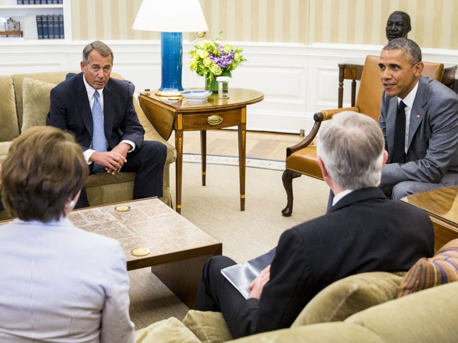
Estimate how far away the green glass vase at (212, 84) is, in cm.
439.8
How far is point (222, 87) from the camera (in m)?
4.160
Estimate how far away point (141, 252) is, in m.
2.576
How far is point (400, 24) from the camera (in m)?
5.395
